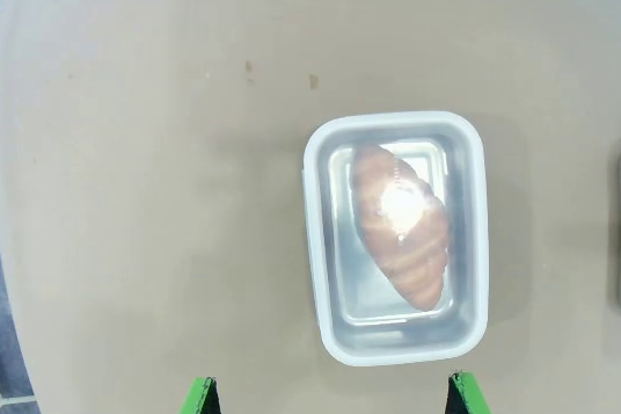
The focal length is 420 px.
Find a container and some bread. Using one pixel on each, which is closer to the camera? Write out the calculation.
Container: at (370, 327), depth ≈ 38.6 cm
Bread: at (403, 223), depth ≈ 31.5 cm
Comparison: 31.5 < 38.6
Closer to the camera: bread
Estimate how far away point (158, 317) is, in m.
0.395
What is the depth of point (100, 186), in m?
0.367
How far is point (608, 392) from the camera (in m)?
0.392
